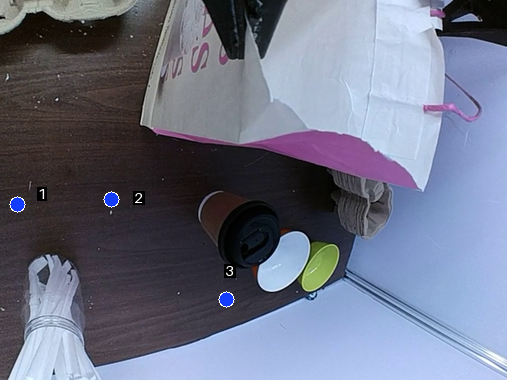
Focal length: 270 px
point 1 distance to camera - 9.0 inches
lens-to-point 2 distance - 11.8 inches
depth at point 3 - 18.6 inches
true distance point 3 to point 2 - 11.2 inches
